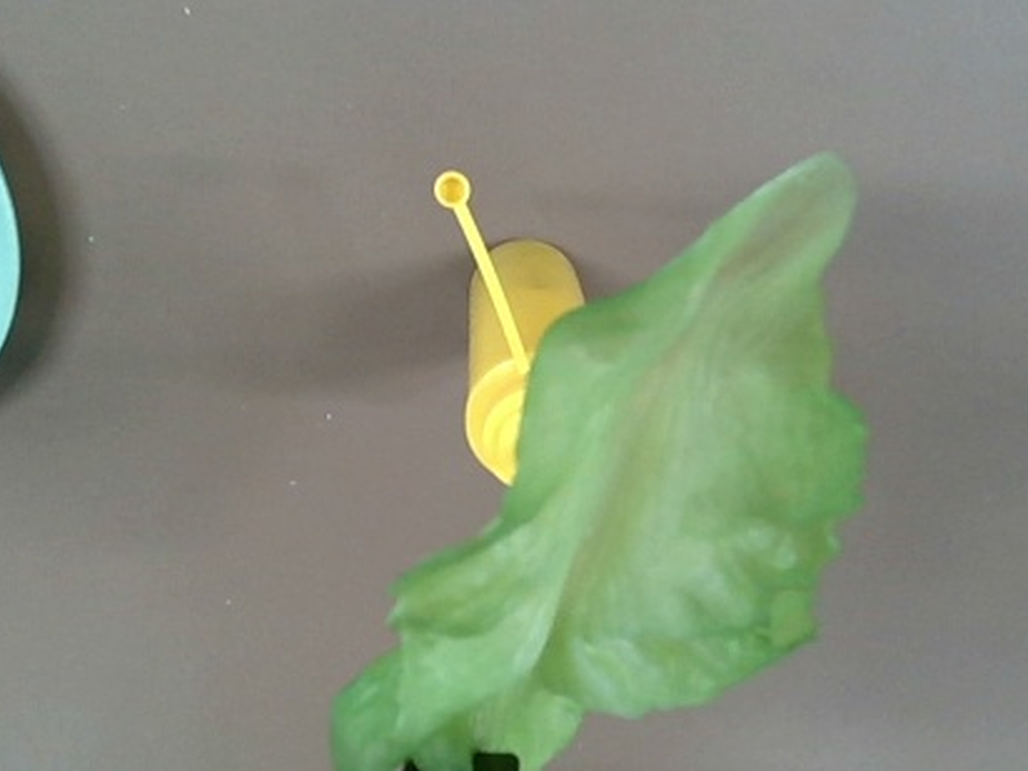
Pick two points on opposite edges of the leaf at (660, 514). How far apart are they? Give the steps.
Actual size ≈ 9.7 cm
Edge pixels: (517, 754), (855, 191)
Size in pixels = √((855 − 517)² + (754 − 191)²) = 657 px
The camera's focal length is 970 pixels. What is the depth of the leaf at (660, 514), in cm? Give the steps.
Depth = focal length × actual size ÷ size in pixels = 970 × 9.7 ÷ 657 = 14.3 cm
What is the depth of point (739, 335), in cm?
13.7
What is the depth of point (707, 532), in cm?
14.2
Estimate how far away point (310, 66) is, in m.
0.380
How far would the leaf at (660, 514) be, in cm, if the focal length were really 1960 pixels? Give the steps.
Depth = focal length × actual size ÷ size in pixels = 1960 × 9.7 ÷ 657 = 28.9 cm
